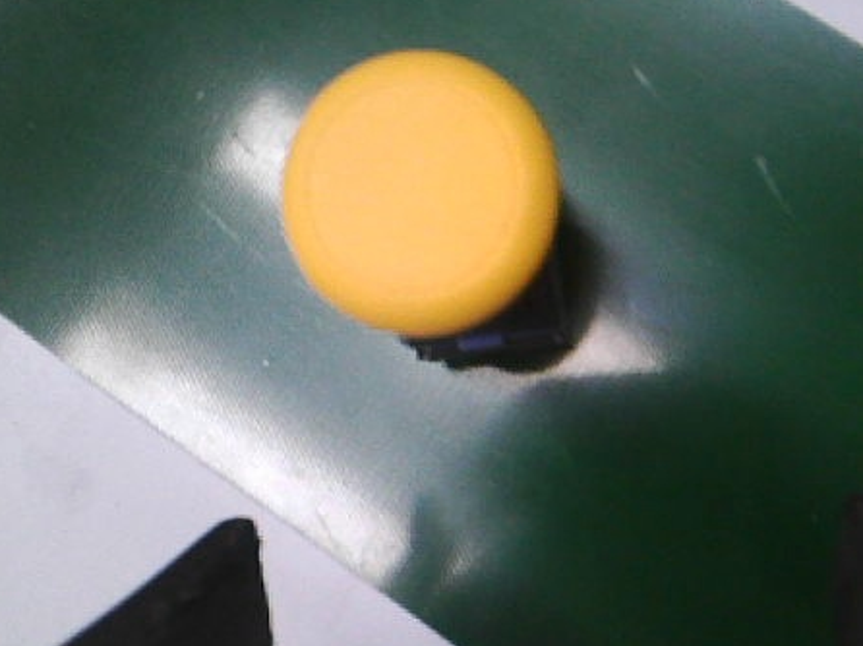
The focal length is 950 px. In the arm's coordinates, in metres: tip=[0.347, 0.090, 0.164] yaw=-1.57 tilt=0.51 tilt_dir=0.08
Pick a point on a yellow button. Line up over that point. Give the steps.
Yellow button: pixel (420, 171)
Where the gripper would land: (580, 534)
Offset right in the image ≈ -0.018 m
Offset up in the image ≈ 0.053 m
Image right, in the arm's axes = (cos(yaw), sin(yaw)) = (cos(-1.57), sin(-1.57)) = (0.001, -1.000)
Image up, in the arm's axes = (-sin(yaw), cos(yaw)) = (1.000, 0.001)
Move = offset right × image right + offset up × image up = -0.018 × (0.001, -1.000) + 0.053 × (1.000, 0.001) = (0.053, 0.018) m
Goal = tip + move = (0.347, 0.090) + (0.053, 0.018) = (0.400, 0.108) m
Distance to move = √(0.053² + 0.018²) = 0.056 m
Already lined up (within 0.02 m)? 0.056 ≥ 0.02, so no
